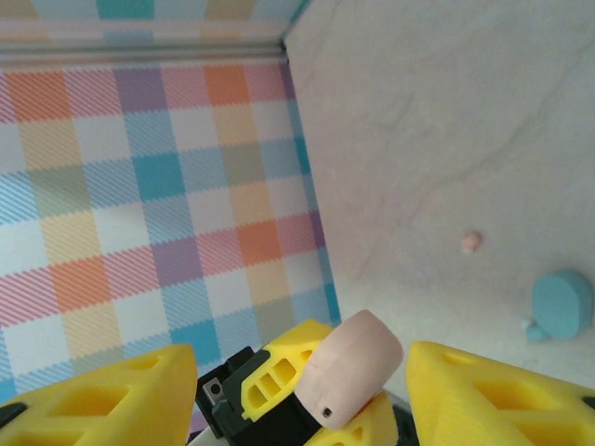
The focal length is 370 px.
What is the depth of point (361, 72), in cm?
54.3
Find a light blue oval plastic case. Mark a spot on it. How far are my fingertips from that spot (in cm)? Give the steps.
Where the fingertips would meet: at (299, 361), depth: about 9.3 cm
Light blue oval plastic case: at (562, 293), depth: about 31.2 cm
Ahead = object depth - fingertip depth = 31.2 - 9.3 = 21.9 cm
Right of the fingertips: about 23.1 cm
Down from the fingertips: about 2.4 cm
Distance = sqrt(ahead^2 + right^2 + down^2) = sqrt(21.9^2 + 23.1^2 + 2.4^2) = 31.9 cm
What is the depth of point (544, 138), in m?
0.323
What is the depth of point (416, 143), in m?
0.469
